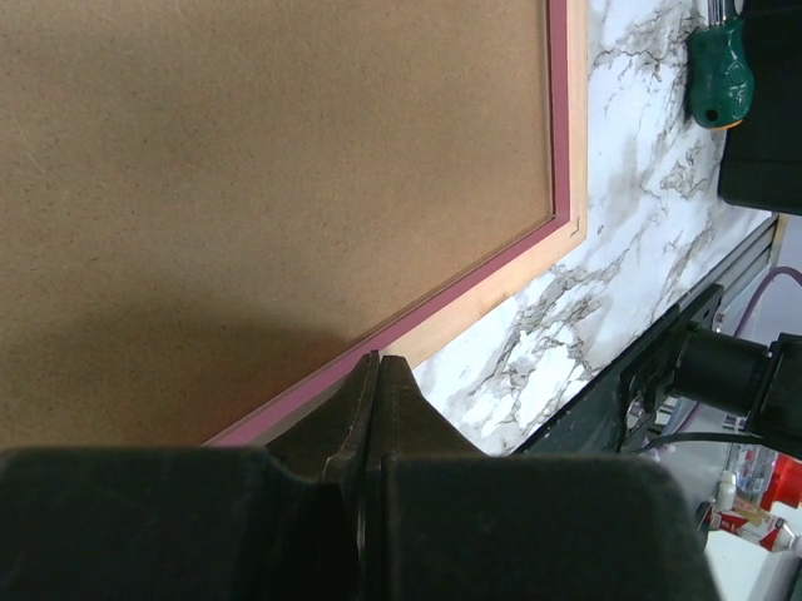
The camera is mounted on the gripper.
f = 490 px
Would the gripper still be short of the screwdriver at (719, 75) after advancing 0.3 m in the direction it points? Yes or no?
Answer:
No.
